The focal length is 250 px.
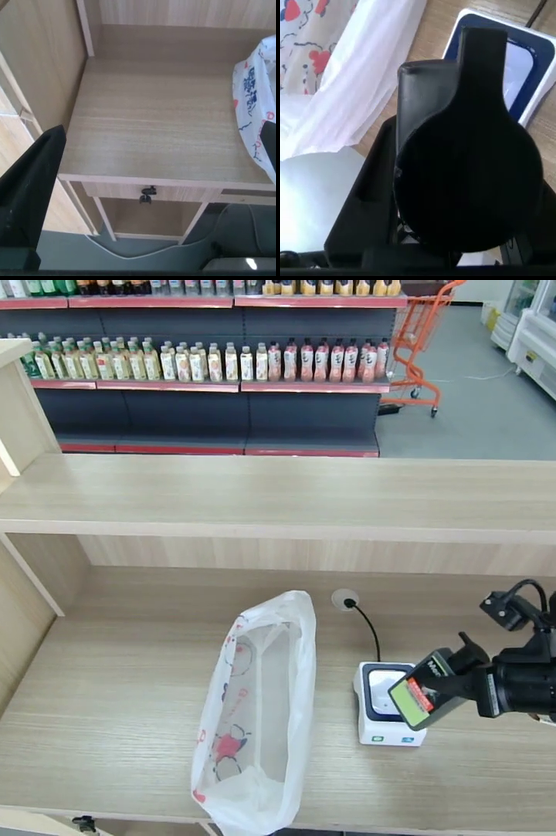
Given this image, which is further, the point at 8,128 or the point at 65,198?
the point at 65,198

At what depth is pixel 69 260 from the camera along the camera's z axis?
1.019 metres

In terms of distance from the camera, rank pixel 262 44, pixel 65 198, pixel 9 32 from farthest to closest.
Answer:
pixel 65 198 → pixel 262 44 → pixel 9 32

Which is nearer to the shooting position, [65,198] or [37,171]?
[37,171]

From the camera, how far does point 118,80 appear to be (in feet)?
1.941

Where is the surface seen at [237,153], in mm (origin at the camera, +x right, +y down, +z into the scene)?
(188, 29, 483)

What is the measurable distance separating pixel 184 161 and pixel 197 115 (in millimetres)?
116

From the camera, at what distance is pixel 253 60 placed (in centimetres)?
51.0

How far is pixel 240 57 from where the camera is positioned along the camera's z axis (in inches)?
25.46

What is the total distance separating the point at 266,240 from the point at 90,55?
3.299 ft

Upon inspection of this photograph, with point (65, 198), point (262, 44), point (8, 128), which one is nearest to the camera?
point (8, 128)

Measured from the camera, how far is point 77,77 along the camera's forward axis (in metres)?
0.595

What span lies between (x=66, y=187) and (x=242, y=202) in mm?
412

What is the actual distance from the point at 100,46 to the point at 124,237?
0.741 metres

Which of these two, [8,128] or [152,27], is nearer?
[8,128]

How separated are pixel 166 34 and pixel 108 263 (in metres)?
0.863

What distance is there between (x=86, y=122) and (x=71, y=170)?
0.109 meters

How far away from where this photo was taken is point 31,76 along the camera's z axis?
1.313ft

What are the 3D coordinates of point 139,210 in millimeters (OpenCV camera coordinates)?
(6, 291, 1018)

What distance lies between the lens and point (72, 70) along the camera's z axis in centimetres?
56.4

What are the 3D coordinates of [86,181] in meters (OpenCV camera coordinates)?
(-0.095, 0.080, 0.467)

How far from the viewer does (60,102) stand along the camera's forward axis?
0.519m

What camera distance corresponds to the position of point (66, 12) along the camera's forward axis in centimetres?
50.2
